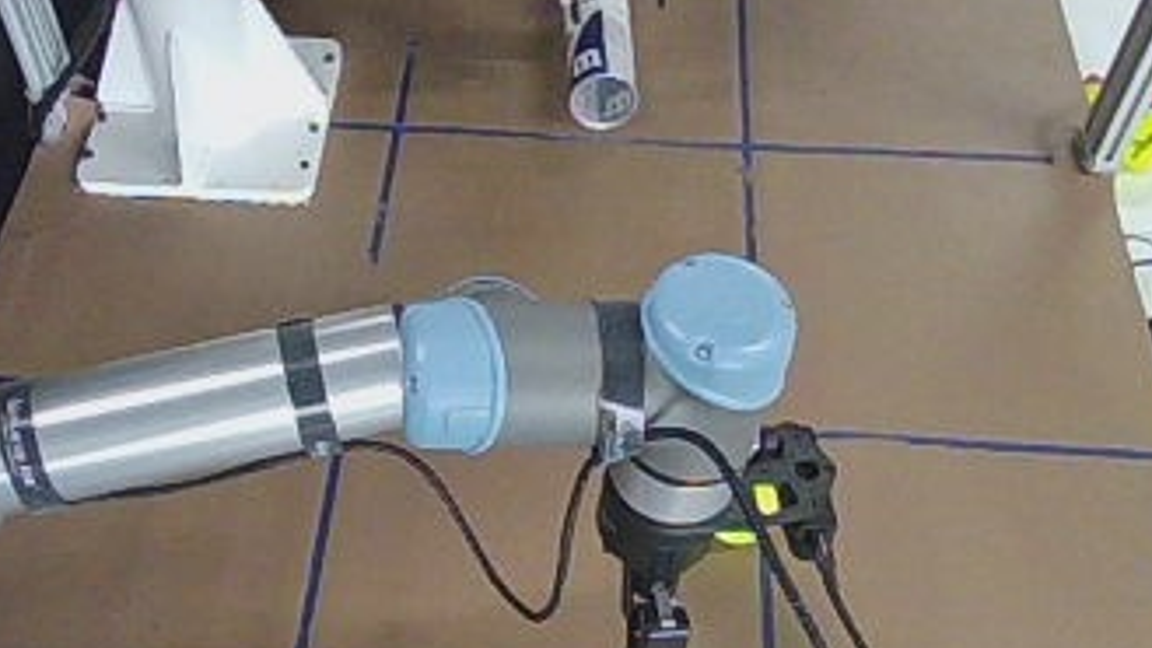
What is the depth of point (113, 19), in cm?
138.0
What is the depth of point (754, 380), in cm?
62.1
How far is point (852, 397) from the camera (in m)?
1.262
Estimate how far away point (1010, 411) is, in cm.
125.3
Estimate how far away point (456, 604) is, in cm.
112.5
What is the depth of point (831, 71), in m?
1.539
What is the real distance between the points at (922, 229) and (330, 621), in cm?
76.3
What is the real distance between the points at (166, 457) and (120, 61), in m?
0.845
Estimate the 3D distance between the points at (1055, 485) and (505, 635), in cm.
53.3
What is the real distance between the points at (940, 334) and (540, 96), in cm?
53.7
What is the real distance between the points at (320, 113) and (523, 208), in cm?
26.6
